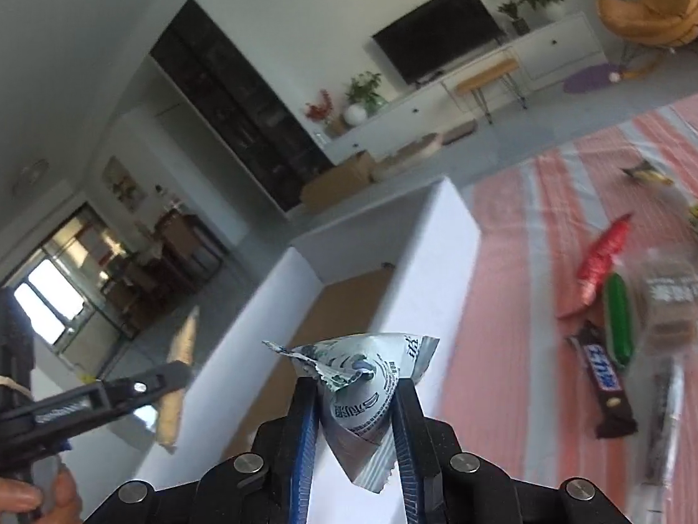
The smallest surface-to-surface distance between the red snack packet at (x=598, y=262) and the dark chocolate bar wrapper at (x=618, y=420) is 0.012 m.
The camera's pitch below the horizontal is 21 deg.
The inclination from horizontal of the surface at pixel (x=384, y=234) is 86 deg.
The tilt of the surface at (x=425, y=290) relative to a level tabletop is 88 deg.
